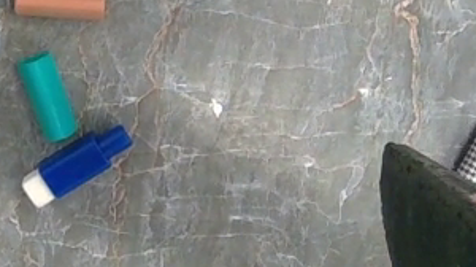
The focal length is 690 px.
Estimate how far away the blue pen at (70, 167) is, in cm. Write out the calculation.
Actual size ≈ 4.1 cm
Edges: (27, 193), (127, 134)
Size in pixels = √((127 − 27)² + (193 − 134)²) = 116 px
Depth = focal length × actual size / size in pixels = 690 × 4.1 / 116 = 24.4 cm
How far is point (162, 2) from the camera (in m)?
0.249
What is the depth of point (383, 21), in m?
0.263
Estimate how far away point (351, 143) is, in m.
0.272
